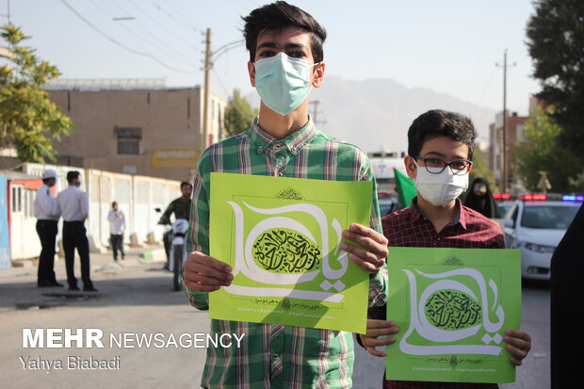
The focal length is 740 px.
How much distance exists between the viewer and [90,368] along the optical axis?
6738 mm

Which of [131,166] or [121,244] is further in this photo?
[131,166]

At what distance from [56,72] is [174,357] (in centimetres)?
1665

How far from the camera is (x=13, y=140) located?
23.2 m

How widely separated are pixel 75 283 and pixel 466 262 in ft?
35.3

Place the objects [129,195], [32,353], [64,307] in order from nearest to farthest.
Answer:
[32,353], [64,307], [129,195]

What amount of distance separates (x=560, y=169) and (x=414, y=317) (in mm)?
53504

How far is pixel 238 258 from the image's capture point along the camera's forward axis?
2428 mm

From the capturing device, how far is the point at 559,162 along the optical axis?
5244cm

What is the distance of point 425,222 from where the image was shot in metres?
3.42

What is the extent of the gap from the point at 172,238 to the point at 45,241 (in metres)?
2.33

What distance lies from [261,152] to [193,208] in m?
0.32

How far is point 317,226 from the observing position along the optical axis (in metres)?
2.42

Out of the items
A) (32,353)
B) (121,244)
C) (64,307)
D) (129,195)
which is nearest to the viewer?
(32,353)

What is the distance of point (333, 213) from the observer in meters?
2.42

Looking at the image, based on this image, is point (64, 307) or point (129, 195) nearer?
point (64, 307)

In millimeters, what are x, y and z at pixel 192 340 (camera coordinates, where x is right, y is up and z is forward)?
(-1109, -1629, 8281)

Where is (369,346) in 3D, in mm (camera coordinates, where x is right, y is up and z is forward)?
(305, -595, 2914)

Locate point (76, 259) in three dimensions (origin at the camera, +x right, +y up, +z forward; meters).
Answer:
(-6.42, -1.94, 22.16)

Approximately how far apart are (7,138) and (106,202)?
565 centimetres

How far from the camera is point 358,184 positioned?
2426 mm

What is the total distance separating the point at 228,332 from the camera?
101 inches

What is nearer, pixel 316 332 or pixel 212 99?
pixel 316 332
